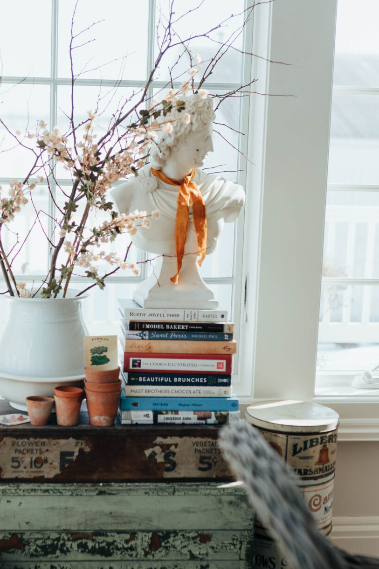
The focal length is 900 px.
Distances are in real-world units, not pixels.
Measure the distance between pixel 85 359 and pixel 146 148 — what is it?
22.9 inches

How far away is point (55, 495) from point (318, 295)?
1.11 meters

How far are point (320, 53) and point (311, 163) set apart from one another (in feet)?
1.07

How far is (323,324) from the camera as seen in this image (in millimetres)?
3057

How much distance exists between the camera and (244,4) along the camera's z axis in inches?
113

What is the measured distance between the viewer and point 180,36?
283 cm

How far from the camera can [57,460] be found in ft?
7.46

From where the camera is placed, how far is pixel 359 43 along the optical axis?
2.98 m

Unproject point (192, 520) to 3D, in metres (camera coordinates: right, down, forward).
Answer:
(0.01, 0.61, 2.32)

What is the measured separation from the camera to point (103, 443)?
2.30 metres

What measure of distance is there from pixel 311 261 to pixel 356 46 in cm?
71

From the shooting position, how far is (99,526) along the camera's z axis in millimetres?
2270

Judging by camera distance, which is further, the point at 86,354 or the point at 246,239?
the point at 246,239

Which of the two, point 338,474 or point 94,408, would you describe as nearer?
point 94,408

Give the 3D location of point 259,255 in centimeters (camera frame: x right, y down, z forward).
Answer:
(22, -9, 286)

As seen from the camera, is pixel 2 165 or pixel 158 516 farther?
pixel 2 165

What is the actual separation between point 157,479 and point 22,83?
1.28 metres

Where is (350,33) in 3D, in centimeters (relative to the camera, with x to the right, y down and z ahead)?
(51, -79, 298)

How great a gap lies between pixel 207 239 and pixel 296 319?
526mm

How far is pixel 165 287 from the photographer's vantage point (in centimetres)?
248

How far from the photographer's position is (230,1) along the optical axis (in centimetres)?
287
